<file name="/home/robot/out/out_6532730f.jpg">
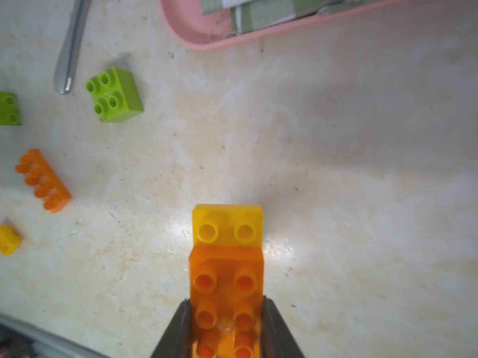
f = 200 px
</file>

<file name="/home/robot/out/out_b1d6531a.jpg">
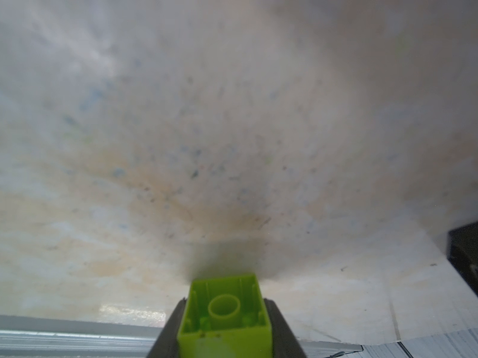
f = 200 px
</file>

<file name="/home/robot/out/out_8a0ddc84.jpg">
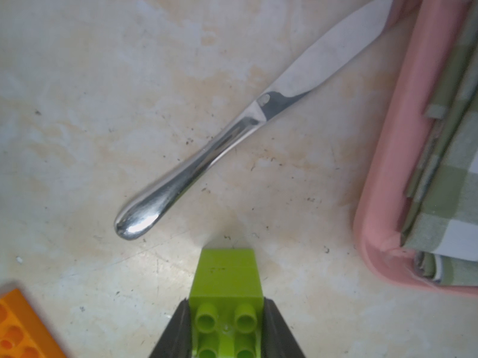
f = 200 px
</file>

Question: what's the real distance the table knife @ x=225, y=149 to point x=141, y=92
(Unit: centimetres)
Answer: 4.3 cm

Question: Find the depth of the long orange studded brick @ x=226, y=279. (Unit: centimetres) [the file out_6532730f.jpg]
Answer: 8.0 cm

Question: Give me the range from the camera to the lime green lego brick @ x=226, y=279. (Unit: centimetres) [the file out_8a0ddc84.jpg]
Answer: 8.8 cm

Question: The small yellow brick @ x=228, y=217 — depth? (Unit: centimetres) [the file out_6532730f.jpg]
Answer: 8.4 cm

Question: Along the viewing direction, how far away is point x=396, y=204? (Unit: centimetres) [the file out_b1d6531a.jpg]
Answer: 6.7 cm

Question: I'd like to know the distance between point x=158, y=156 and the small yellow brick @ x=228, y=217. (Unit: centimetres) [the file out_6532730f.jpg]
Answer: 12.6 cm

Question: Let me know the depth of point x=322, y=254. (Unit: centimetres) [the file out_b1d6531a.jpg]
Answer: 8.5 cm

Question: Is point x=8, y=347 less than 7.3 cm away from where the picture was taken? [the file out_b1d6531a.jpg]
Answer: no

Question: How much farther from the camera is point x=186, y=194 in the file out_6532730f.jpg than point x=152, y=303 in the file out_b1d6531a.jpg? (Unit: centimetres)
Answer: 7.4 cm

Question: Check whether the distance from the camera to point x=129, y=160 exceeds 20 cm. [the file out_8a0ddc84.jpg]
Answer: no

